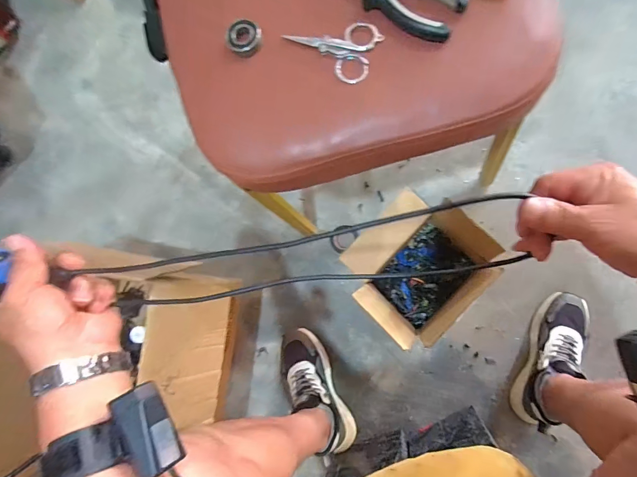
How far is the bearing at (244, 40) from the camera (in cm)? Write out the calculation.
Endpoints: (244, 19), (244, 57)
Physical span ≈ 3.8 cm
Span in pixels = 57 - 19 = 38 px
Focal length ≈ 350 px
Depth = focal length · physical span / span in pixels = 350 · 3.8 / 38 = 35.0 cm
